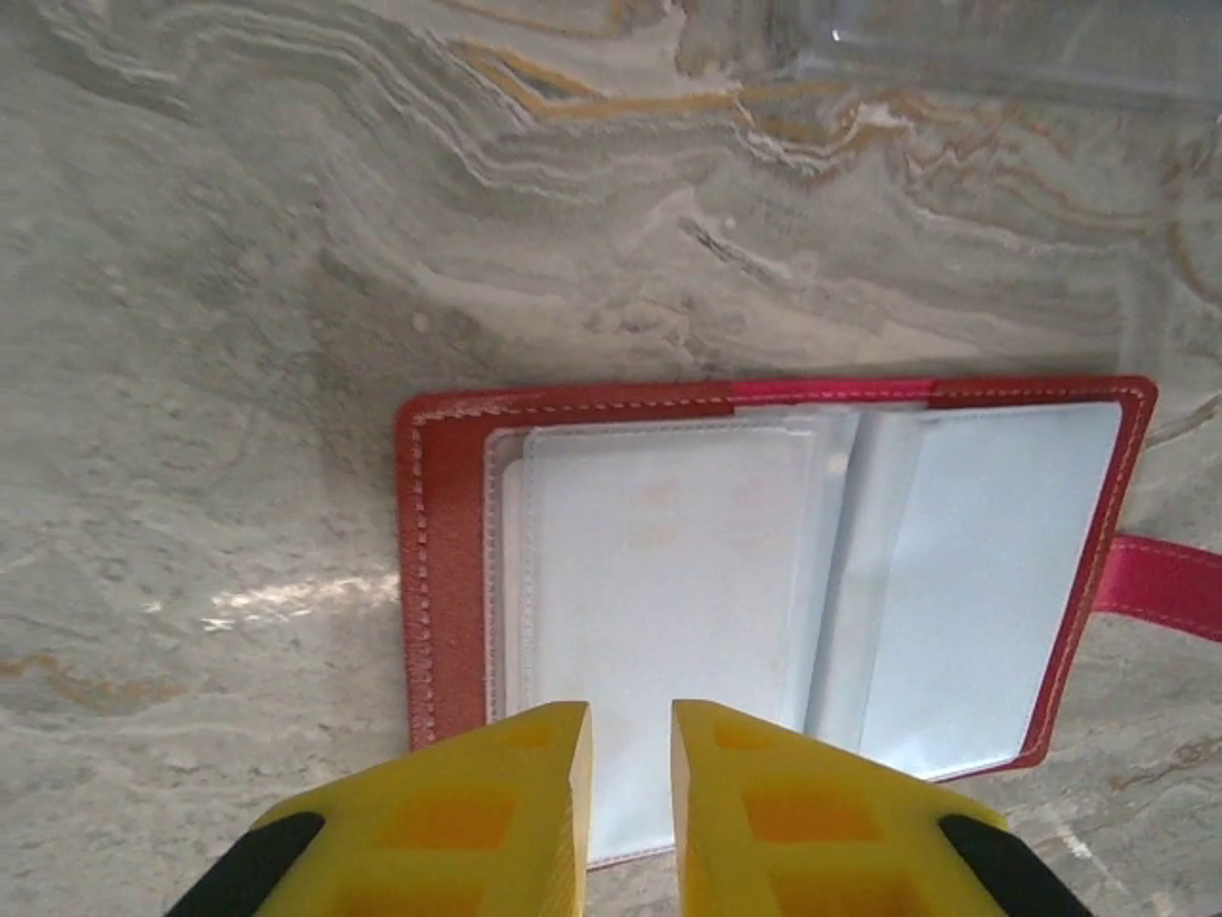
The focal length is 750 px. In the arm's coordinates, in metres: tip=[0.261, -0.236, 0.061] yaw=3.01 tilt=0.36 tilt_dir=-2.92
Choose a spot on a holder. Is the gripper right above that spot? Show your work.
Holder: at (443, 574)
Going straight down, the gripper lands at: (551, 589)
Offset right in the image ≈ -0.018 m
Offset up in the image ≈ 0.007 m
Image right, in the arm's axes = (cos(yaw), sin(yaw)) = (cos(3.01), sin(3.01)) = (-0.991, 0.131)
Image up, in the arm's axes = (-sin(yaw), cos(yaw)) = (-0.131, -0.991)
Move = offset right × image right + offset up × image up = -0.018 × (-0.991, 0.131) + 0.007 × (-0.131, -0.991) = (0.017, -0.009) m
Target = tip + move = (0.261, -0.236) + (0.017, -0.009) = (0.278, -0.245) m
Distance to move = √(0.017² + (-0.009)²) = 0.019 m
Lined up (within 0.02 m)? 0.019 < 0.02, so yes
